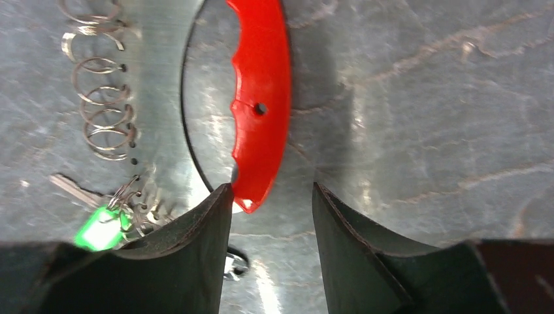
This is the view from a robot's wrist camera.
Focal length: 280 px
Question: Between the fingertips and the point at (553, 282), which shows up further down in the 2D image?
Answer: The point at (553, 282)

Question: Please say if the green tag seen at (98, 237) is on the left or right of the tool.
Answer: Left

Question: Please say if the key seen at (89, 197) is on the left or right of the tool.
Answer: Left

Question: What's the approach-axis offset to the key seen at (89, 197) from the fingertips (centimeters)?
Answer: 1.0 cm

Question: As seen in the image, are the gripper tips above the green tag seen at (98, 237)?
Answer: Yes

